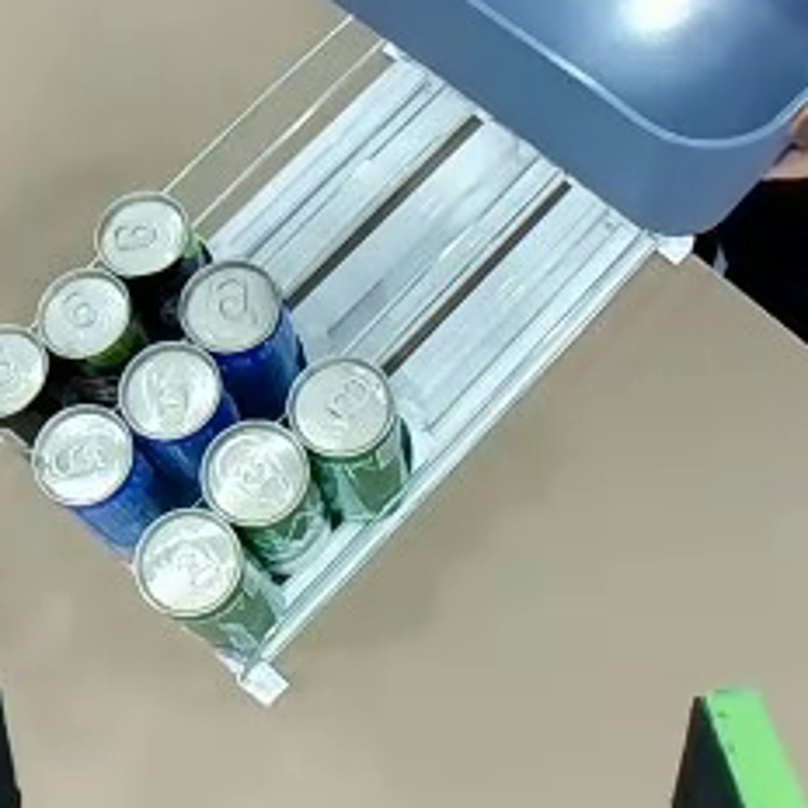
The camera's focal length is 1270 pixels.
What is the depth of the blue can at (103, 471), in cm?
62.8
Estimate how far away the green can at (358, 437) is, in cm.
59.4
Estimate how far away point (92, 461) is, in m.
0.608
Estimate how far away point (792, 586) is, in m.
0.678
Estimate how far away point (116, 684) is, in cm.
70.9
